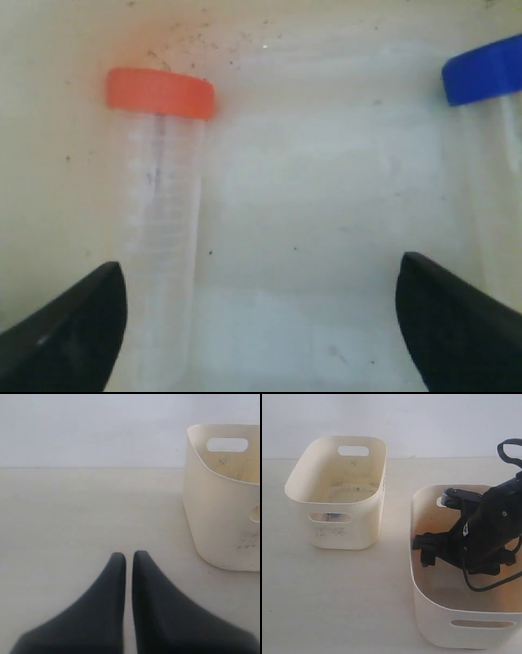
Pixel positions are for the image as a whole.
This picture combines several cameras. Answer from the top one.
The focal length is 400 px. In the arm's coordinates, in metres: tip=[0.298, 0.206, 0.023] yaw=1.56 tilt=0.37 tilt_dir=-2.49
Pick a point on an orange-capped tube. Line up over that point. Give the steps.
Orange-capped tube: pixel (159, 229)
Spot straight below the gripper: (270, 266)
Offset right in the picture: about -0.041 m
Offset up in the picture: about 0.011 m
Picture right, in the arm's axes = (cos(yaw), sin(yaw)) = (cos(1.56), sin(1.56)) = (0.011, 1.000)
Picture up, in the arm's axes = (-sin(yaw), cos(yaw)) = (-1.000, 0.011)
Move = offset right * picture right + offset up * picture up = -0.041 * (0.011, 1.000) + 0.011 * (-1.000, 0.011) = (-0.011, -0.041) m
New position = tip + move = (0.298, 0.206) + (-0.011, -0.041) = (0.287, 0.165) m
Length of the move = sqrt((-0.011)^2 + (-0.041)^2) = 0.042 m
Lined up before the move (within 0.02 m)? 0.042 >= 0.02, so no
